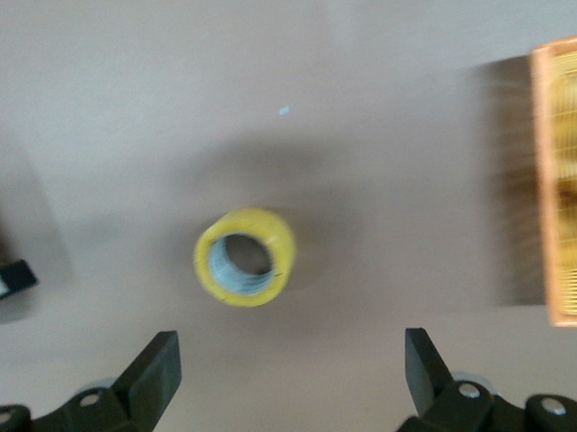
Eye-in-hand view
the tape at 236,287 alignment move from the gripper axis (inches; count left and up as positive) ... [3.5, -3.5]
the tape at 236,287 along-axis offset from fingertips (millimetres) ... 302
